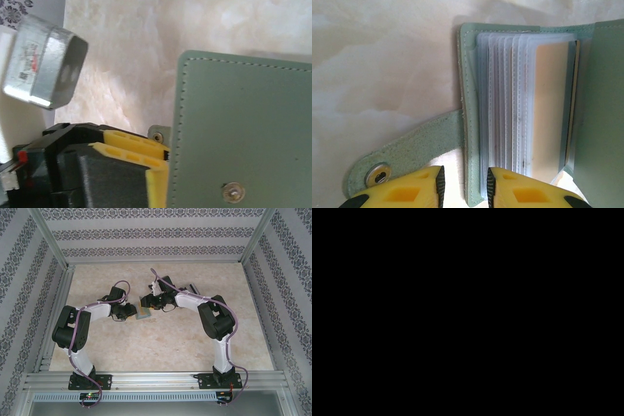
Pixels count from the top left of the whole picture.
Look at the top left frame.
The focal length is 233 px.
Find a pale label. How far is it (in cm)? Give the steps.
Pixel: (31, 61)
Opposite edges: (23, 83), (34, 42)
Apparent size = sqrt((34 - 23)^2 + (83 - 42)^2) = 42 px
Actual size ≈ 2.1 cm
Distance = focal length * actual size / apparent size = 233 * 2.1 / 42 = 11.7 cm
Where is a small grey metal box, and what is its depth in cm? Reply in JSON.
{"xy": [45, 63], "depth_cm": 11.6}
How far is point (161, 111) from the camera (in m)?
0.212
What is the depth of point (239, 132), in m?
0.093
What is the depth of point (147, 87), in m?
0.227
